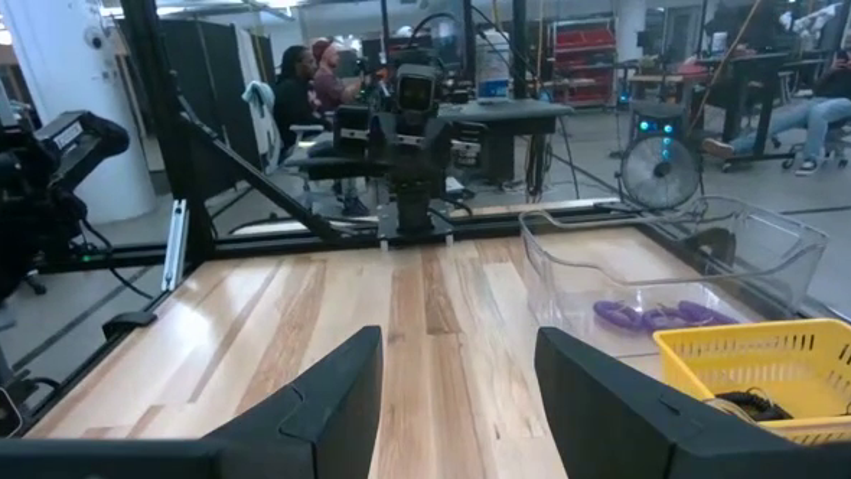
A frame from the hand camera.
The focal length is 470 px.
Question: What advance is still needed to bring the fingertips level with the yellow tray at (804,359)?
A. 23.5 cm
B. 10.7 cm
Answer: A

Question: The yellow tray is to the right of the end effector, true?
A. No
B. Yes
Answer: B

Question: Homework: in the wrist camera image, how far above or below the gripper axis is the yellow tray?
A. 15.4 cm up
B. 15.4 cm down
Answer: B

